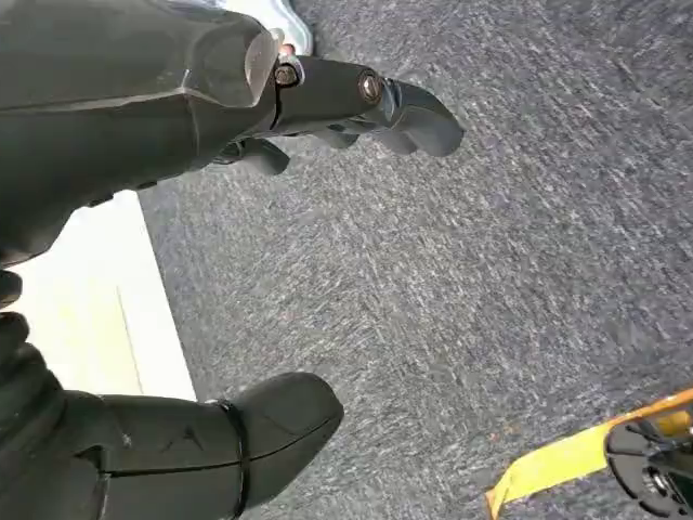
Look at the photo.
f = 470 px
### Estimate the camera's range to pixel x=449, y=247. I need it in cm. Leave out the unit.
67.3

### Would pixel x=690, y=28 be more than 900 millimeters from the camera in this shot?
nope

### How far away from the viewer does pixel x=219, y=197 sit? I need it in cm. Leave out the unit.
107.7

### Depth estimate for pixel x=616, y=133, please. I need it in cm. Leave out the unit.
52.9

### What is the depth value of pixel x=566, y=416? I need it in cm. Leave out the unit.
56.3

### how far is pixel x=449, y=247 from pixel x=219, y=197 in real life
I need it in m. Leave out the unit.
0.614

